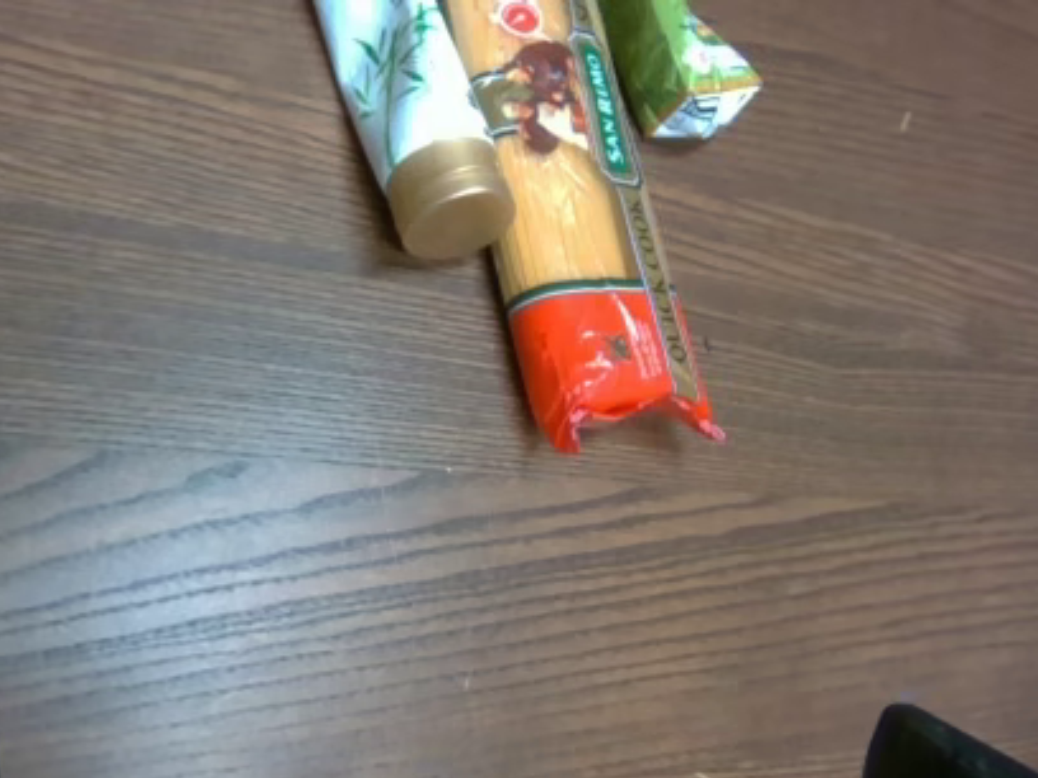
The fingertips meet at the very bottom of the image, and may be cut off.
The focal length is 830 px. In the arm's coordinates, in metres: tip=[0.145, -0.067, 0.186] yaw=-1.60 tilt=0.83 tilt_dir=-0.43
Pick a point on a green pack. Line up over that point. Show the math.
Green pack: pixel (685, 75)
Spot straight below the gripper: (177, 721)
Gap right in the image ≈ 0.201 m
Gap up in the image ≈ 0.291 m
Image right, in the arm's axes = (cos(yaw), sin(yaw)) = (cos(-1.60), sin(-1.60)) = (-0.029, -1.000)
Image up, in the arm's axes = (-sin(yaw), cos(yaw)) = (1.000, -0.029)
Move = gap right · image right + gap up · image up = 0.201 · (-0.029, -1.000) + 0.291 · (1.000, -0.029) = (0.285, -0.209) m
Goal = tip + move = (0.145, -0.067) + (0.285, -0.209) = (0.430, -0.276) m
Length of the move = √(0.285² + (-0.209)²) = 0.353 m
Lined up before moving (within 0.02 m)? 0.353 ≥ 0.02, so no
